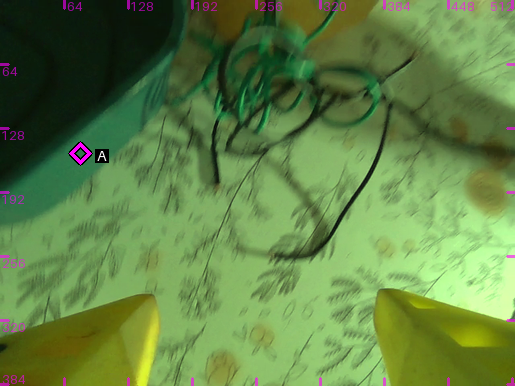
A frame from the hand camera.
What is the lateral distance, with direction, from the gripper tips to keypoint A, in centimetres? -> left by 8.0 cm
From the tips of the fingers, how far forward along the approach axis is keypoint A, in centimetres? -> about 5.9 cm
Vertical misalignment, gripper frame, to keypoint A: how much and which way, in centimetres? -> up by 2.9 cm
